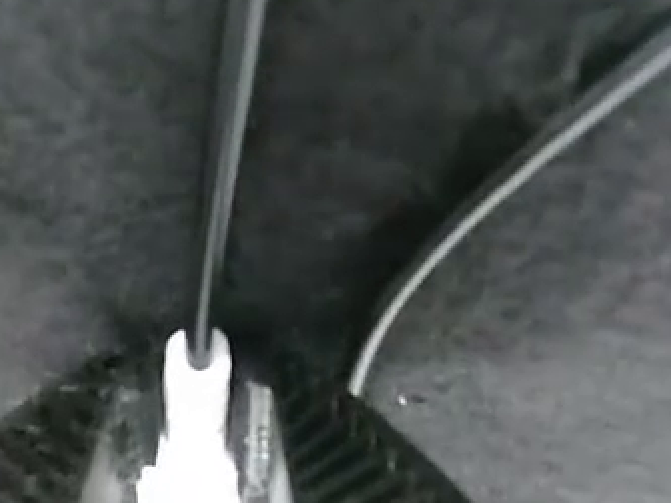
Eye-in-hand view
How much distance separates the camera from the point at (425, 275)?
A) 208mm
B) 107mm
B
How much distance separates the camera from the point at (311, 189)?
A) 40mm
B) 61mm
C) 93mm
C
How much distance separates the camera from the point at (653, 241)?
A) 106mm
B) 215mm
A
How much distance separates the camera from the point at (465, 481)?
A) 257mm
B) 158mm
B
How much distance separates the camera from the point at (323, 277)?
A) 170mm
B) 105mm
B
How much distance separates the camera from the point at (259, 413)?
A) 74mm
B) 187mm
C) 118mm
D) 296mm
C
